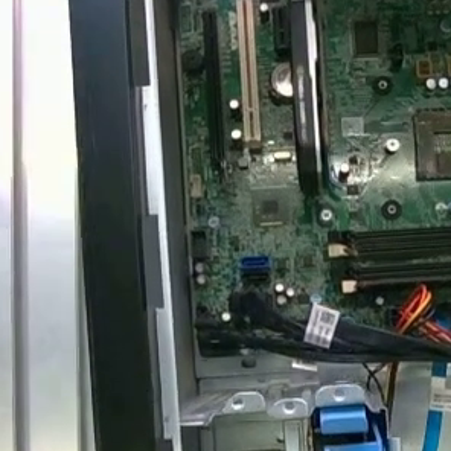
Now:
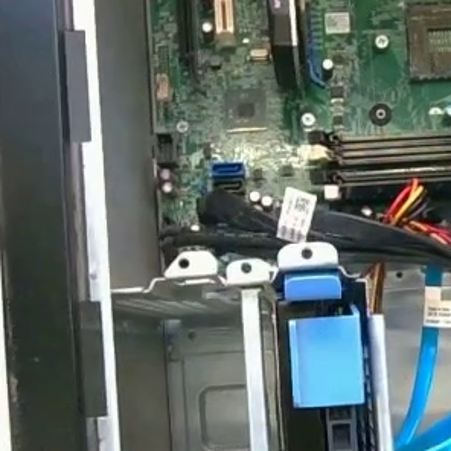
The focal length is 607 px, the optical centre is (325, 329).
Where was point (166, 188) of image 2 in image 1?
[200, 280]
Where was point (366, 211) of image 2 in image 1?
[379, 300]
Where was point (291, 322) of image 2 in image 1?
[326, 449]
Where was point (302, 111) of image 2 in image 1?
[321, 207]
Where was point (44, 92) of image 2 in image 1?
[127, 273]
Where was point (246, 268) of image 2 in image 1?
[288, 406]
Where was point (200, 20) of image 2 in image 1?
[229, 126]
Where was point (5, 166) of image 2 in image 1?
[96, 334]
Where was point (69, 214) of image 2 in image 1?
[148, 372]
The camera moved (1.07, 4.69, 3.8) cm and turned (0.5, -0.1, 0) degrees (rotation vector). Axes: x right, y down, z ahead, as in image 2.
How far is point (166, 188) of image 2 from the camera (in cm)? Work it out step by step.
Same point in image 1: (200, 280)
Lens distortion: small
With the camera's turn undone = (200, 280) rotated by (-0.5, 0.1, 0) degrees = (201, 285)
Shift in y = 285 - 188 = 97 px
Pixels from centre = 285 - 329 = -44 px
Depth = (focal length · move down - pixels from centre · move ahead) / shift = (607 · 4.69 - (-44) · 3.8) / 97 = (2846.83 - (-167.2)) / 97 = 3014.03 / 97 = 31.1 cm
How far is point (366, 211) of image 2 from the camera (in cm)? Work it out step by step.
Same point in image 1: (379, 300)
Lens distortion: small
With the camera's turn undone = (379, 300) rotated by (-0.5, 0.1, 0) degrees = (380, 305)
Shift in y = 305 - 211 = 94 px
Pixels from centre = 305 - 329 = -24 px
Depth = (focal length · move down - pixels from centre · move ahead) / shift = (607 · 4.69 - (-24) · 3.8) / 94 = (2846.83 - (-91.2)) / 94 = 2938.03 / 94 = 31.3 cm
